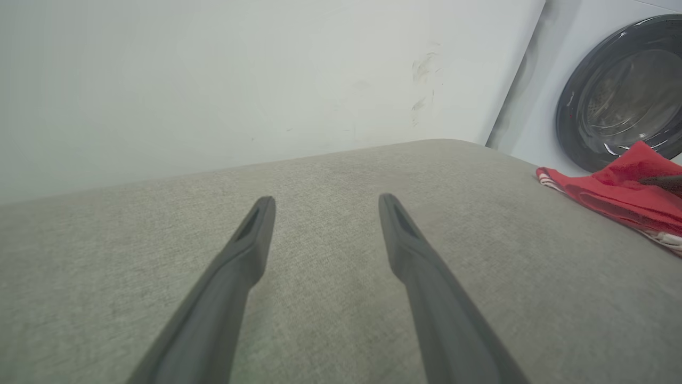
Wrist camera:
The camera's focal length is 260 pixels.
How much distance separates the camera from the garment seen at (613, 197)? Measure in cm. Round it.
Maybe 28 centimetres.

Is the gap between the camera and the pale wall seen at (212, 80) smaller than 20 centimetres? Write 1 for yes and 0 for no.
0

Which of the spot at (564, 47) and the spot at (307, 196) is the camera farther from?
Farther: the spot at (564, 47)

